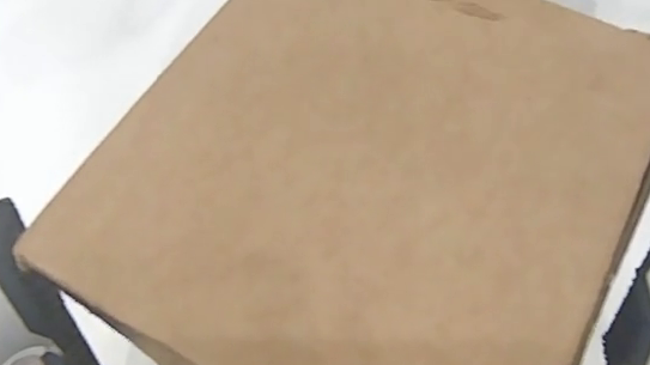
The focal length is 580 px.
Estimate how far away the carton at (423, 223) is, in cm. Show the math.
Actual size ≈ 8.5 cm
Endpoints: (142, 96), (601, 304)
Size in the image = √((601 - 142)² + (304 - 96)²) = 504 px
Depth = focal length · actual size / size in the image = 580 · 8.5 / 504 = 9.8 cm
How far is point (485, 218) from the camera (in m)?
0.091
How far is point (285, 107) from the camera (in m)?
0.102
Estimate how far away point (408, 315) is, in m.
0.084
